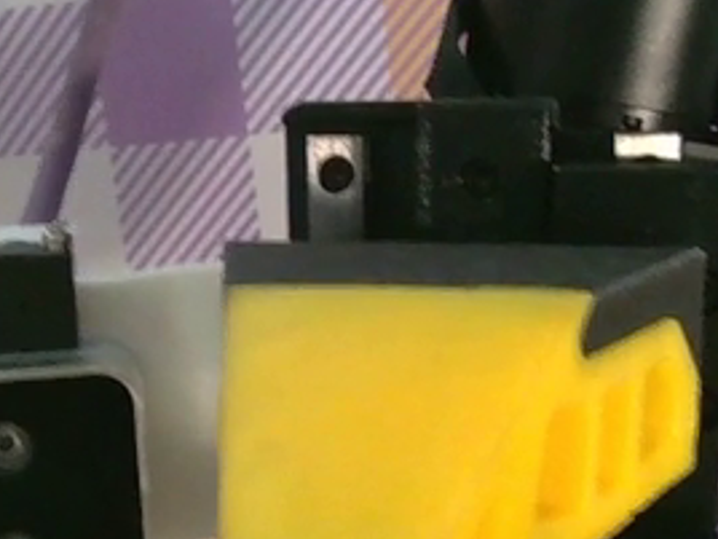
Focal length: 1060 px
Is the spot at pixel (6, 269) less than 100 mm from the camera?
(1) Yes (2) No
(2)
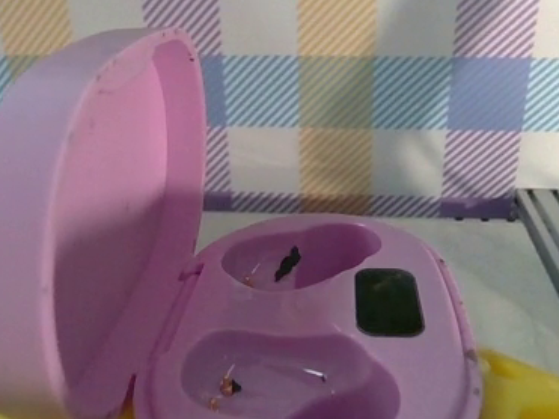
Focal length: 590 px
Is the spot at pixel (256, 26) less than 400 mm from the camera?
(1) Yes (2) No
(2)
